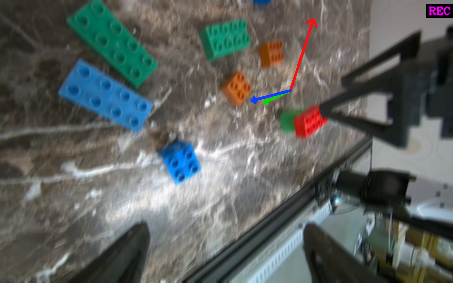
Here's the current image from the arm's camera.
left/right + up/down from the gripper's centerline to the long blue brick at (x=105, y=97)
Left by 10.6 cm and up by 5.7 cm
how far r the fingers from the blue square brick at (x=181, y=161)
8.9 cm
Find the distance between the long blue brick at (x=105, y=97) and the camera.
14.1 cm
